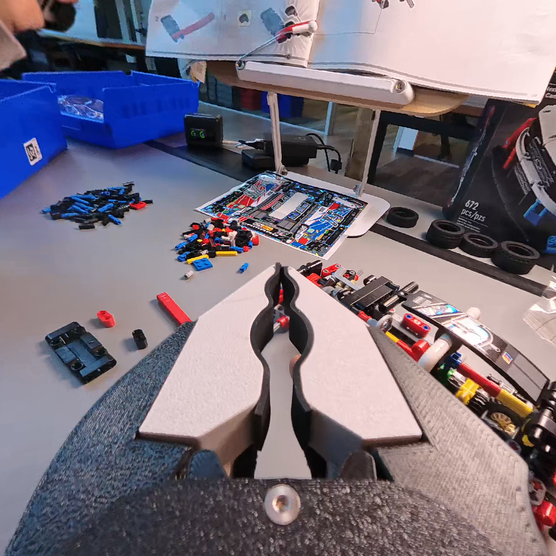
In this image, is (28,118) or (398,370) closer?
(398,370)

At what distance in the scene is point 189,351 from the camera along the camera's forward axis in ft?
0.277

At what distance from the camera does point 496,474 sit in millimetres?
54

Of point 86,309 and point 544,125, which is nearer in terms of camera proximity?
point 86,309

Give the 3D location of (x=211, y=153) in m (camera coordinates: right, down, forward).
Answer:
(-0.141, -0.260, 0.651)

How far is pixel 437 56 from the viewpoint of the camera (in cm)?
30.9

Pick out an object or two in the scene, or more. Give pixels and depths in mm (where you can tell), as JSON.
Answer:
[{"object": "long red beam", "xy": [172, 308], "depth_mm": 255}, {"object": "small black connector", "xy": [139, 338], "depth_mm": 225}, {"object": "half-built car model", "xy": [467, 348]}, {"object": "small red connector", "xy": [106, 318], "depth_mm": 243}, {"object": "sticker sheet", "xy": [282, 214], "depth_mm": 428}, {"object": "booklet stand", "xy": [325, 83], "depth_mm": 346}]

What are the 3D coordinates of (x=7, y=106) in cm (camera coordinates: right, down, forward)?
(-35.8, -22.4, 41.8)

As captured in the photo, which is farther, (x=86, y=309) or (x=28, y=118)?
(x=28, y=118)

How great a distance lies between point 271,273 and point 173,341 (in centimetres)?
5.0

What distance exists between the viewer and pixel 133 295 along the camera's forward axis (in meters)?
0.276

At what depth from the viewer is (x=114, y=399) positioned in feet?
0.231

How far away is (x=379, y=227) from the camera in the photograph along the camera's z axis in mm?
429

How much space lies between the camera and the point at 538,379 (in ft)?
0.505

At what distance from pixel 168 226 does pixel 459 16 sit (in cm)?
37.4

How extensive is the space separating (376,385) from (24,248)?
1.278 ft

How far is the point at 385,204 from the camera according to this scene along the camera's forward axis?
48.6 cm

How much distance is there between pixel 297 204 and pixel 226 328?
377mm
